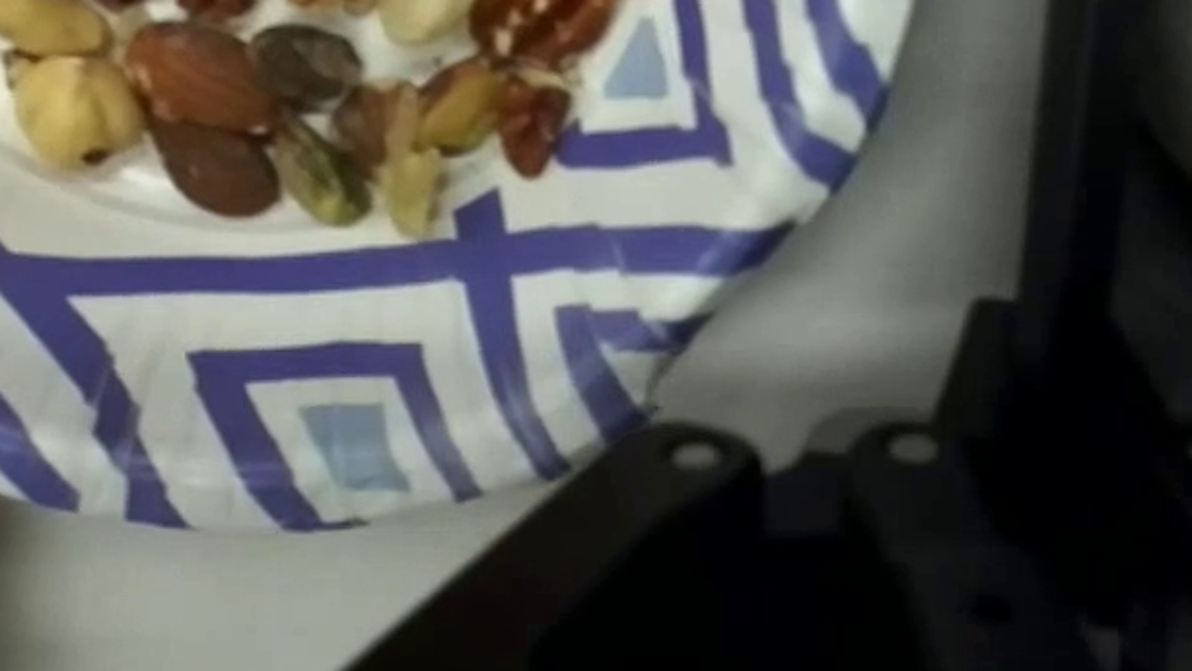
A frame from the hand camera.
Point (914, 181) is zero centimetres above the table.
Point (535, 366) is three centimetres above the table.
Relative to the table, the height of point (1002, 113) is zero centimetres.
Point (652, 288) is three centimetres above the table.
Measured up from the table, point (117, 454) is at four centimetres.
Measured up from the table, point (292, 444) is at three centimetres.
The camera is eighteen centimetres above the table.
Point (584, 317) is three centimetres above the table.
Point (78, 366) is three centimetres above the table.
